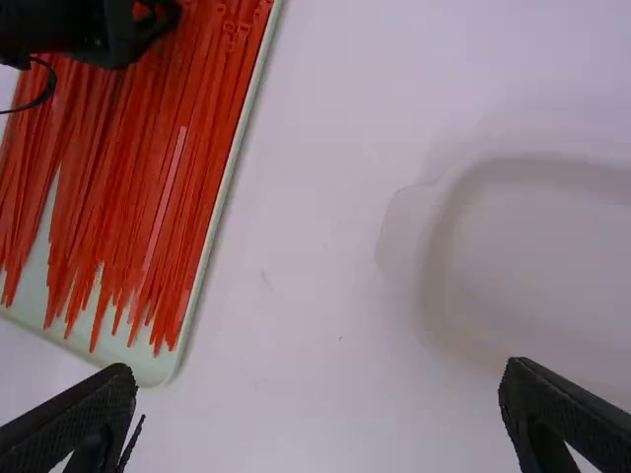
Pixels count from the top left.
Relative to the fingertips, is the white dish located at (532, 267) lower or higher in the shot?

The white dish located at (532, 267) is higher in the shot.

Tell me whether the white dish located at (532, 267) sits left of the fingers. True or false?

false

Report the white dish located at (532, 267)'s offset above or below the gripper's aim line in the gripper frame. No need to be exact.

The gripper's vertical error to the white dish located at (532, 267), expressed in its own frame, is 51mm down.

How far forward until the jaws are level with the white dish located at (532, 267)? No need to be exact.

The approach depth from the fingertips to the white dish located at (532, 267) is about 146mm.

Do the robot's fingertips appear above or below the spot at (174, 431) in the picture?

In the picture, the robot's fingertips are above the spot at (174, 431).

